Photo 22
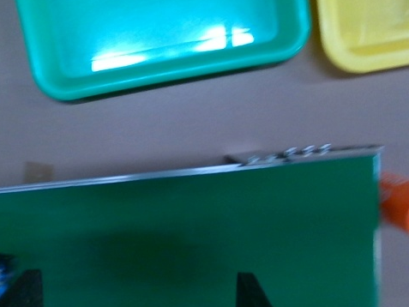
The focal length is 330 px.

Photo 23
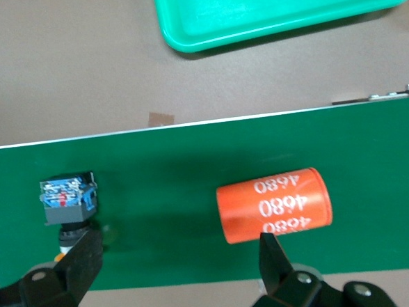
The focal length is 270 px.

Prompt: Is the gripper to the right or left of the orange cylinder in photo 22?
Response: left

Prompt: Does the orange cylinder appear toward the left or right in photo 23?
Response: right

